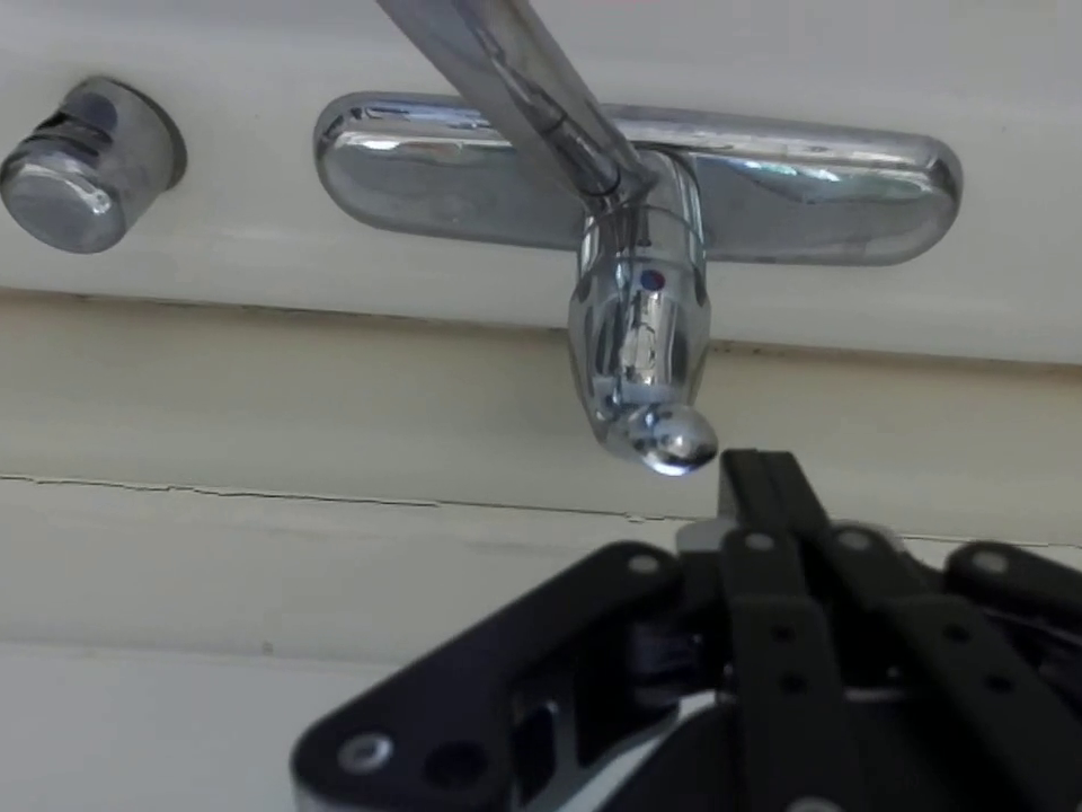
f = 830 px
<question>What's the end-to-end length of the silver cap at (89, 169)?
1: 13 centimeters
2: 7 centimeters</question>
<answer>2</answer>
